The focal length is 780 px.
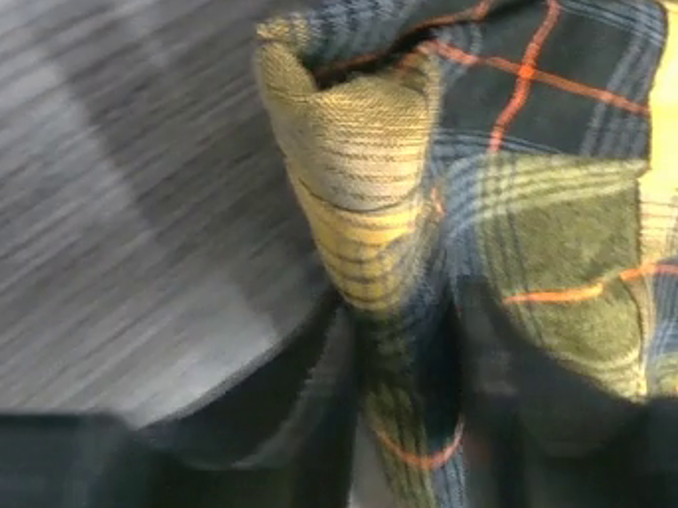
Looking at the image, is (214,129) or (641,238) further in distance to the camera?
(641,238)

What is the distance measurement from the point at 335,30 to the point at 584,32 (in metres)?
0.058

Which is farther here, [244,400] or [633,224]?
[633,224]

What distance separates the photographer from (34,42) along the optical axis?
120 mm

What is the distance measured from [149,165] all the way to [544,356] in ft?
0.245

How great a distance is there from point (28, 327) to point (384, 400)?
0.198 feet

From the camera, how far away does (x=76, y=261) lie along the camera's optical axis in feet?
0.444

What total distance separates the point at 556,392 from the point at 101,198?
8.3 cm

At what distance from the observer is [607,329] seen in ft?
0.589

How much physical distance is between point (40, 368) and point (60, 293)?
0.014m

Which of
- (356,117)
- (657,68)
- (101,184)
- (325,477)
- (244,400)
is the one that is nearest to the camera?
(325,477)

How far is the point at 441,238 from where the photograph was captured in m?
0.138

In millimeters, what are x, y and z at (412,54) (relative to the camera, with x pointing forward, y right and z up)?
(129, 12, 34)

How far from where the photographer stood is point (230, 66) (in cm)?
13.6

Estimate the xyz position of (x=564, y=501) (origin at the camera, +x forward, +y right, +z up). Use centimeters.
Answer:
(4.6, 1.3, -1.5)

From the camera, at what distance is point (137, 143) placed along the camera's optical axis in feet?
0.437

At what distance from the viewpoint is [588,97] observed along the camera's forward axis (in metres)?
0.153

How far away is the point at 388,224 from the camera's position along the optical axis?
117mm

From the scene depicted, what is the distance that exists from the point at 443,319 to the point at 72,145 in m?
0.067

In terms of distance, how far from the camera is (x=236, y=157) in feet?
0.468

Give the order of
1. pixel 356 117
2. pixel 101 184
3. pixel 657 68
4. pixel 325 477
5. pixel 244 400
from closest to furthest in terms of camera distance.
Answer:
pixel 325 477 < pixel 244 400 < pixel 356 117 < pixel 101 184 < pixel 657 68

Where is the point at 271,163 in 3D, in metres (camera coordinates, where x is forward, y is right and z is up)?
(0.146, -0.012, 0.017)

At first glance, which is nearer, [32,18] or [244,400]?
[244,400]
